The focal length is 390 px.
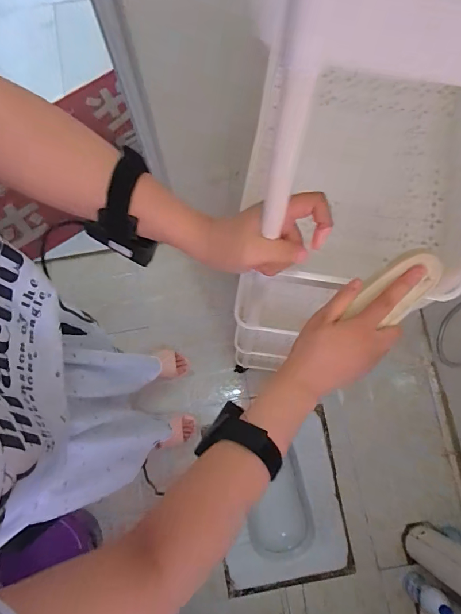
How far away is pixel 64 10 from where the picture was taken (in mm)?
1807

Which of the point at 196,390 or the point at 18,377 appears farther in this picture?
the point at 196,390

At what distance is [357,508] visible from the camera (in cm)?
114.6

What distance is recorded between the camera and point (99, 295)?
4.518 ft

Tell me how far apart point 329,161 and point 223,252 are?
249 mm

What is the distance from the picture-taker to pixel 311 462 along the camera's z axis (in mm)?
1215

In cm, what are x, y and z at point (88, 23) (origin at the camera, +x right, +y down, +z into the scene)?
(-59.1, -116.1, 181.9)

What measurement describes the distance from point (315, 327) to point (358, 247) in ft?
0.43

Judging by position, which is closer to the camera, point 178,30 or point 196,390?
point 178,30

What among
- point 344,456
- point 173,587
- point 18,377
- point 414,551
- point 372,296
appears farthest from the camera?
point 344,456

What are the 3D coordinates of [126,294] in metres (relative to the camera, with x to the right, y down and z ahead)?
(-0.362, -0.033, 1.389)

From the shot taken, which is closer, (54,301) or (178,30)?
(54,301)

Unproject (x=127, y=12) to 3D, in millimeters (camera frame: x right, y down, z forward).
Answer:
(-189, -535, 809)

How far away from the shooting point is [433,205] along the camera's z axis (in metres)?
0.49

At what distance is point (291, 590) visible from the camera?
42.35 inches

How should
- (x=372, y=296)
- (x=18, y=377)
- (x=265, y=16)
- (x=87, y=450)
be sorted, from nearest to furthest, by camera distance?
1. (x=18, y=377)
2. (x=372, y=296)
3. (x=87, y=450)
4. (x=265, y=16)

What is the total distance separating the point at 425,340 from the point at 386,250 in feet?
3.12

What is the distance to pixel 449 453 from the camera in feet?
3.87

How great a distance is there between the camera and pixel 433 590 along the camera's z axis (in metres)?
0.93

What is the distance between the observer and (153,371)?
2.633 feet

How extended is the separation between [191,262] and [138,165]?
1.03 m

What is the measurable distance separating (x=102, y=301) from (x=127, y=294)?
9.0 centimetres

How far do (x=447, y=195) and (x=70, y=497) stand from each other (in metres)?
0.59
